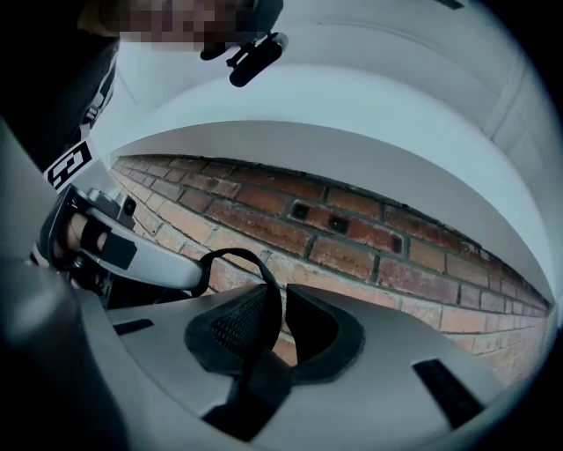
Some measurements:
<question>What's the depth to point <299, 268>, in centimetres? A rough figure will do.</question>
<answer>21 centimetres</answer>
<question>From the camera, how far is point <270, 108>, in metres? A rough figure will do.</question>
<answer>0.16 metres</answer>
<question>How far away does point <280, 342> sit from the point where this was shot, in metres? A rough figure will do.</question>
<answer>0.16 metres</answer>
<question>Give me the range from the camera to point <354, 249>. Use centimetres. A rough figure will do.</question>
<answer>21 centimetres</answer>
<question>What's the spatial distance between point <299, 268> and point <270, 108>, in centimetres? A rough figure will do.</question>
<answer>25 centimetres</answer>
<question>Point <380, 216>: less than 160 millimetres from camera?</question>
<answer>no</answer>
